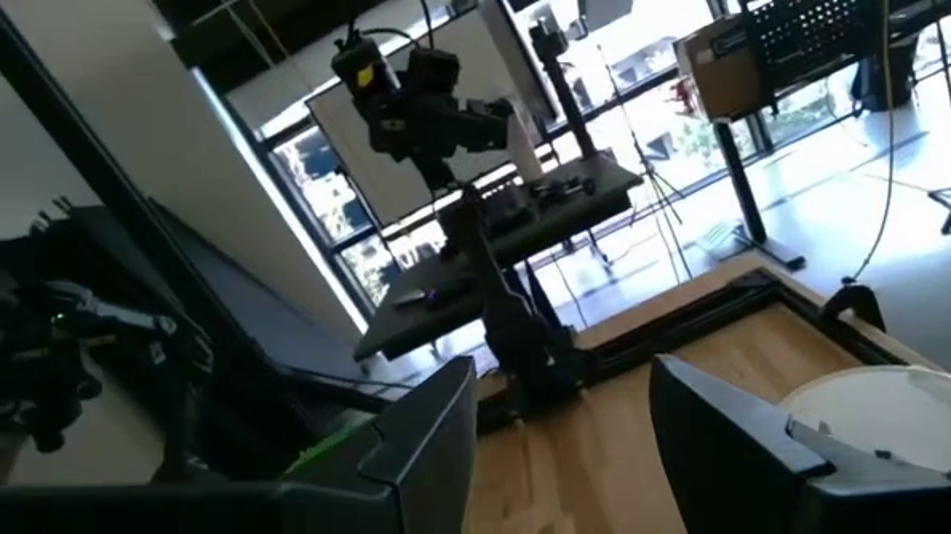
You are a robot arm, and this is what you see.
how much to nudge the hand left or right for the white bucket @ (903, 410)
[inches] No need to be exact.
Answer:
11 in right
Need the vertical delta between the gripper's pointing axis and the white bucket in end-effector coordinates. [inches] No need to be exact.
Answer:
7 in down
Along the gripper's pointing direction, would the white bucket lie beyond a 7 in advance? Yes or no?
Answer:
yes
